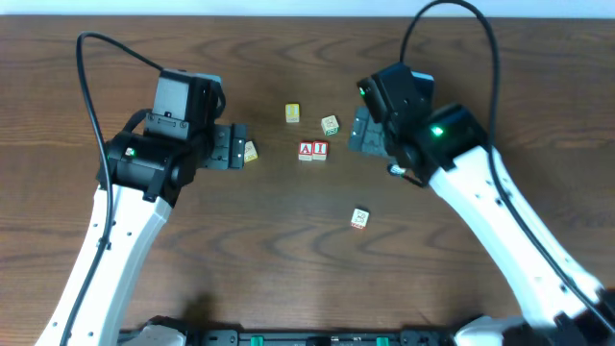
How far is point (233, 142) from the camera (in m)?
0.644
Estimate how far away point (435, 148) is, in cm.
45.1
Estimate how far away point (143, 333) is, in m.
0.633
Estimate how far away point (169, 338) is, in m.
0.638
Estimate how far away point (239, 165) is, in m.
0.651
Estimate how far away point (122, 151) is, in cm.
44.7
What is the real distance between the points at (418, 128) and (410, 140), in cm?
1.5
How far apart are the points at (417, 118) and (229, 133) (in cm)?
26.2
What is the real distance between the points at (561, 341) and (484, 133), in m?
0.207
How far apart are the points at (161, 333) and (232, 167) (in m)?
0.265
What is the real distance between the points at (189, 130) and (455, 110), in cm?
29.6
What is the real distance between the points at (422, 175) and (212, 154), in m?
0.298
